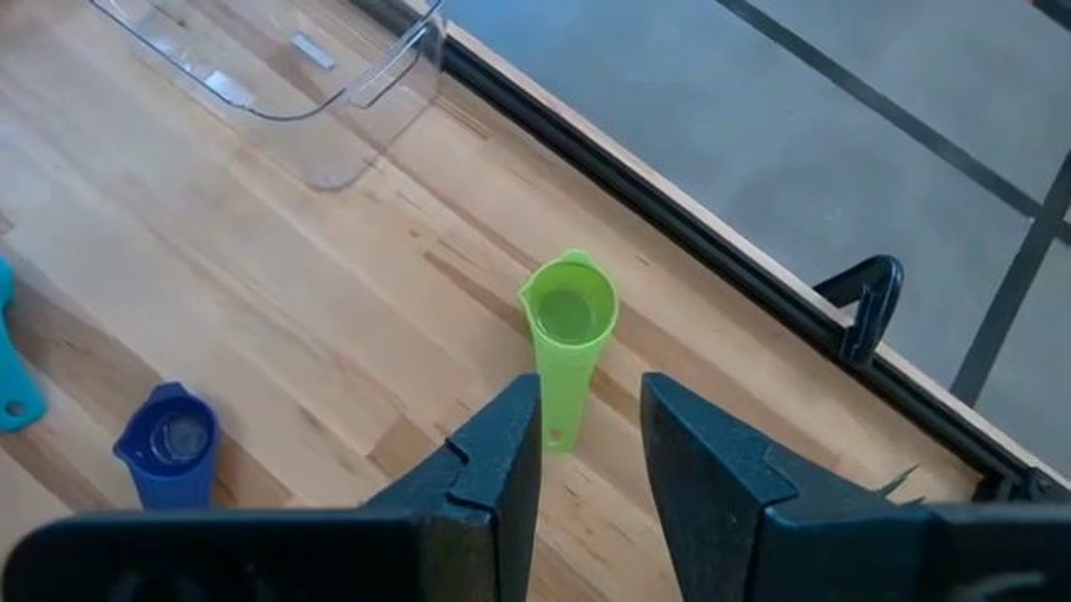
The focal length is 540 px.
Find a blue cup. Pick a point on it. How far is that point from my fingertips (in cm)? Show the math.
Where the fingertips would meet: pixel (598, 394), depth ≈ 10.9 cm
Blue cup: pixel (169, 442), depth ≈ 34.7 cm
Forward = object depth - fingertip depth = 34.7 - 10.9 = 23.8 cm
Right of the fingertips ≈ -25.4 cm
Down from the fingertips ≈ 7.2 cm
Straight-line distance = sqrt(forward^2 + right^2 + down^2) = sqrt(23.8^2 + (-25.4)^2 + 7.2^2) = 35.5 cm
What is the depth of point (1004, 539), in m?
0.034
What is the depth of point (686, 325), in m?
0.426
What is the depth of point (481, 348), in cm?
39.9
